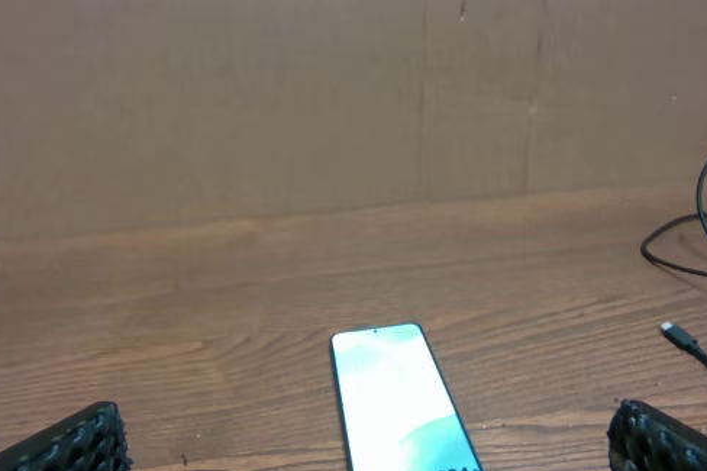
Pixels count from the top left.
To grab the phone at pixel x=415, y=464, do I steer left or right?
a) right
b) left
a
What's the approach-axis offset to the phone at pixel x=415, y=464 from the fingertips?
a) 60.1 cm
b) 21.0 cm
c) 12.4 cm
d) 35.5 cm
c
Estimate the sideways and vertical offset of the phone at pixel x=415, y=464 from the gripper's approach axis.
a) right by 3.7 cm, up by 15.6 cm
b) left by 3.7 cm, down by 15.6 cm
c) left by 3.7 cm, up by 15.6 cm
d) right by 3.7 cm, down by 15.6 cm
d
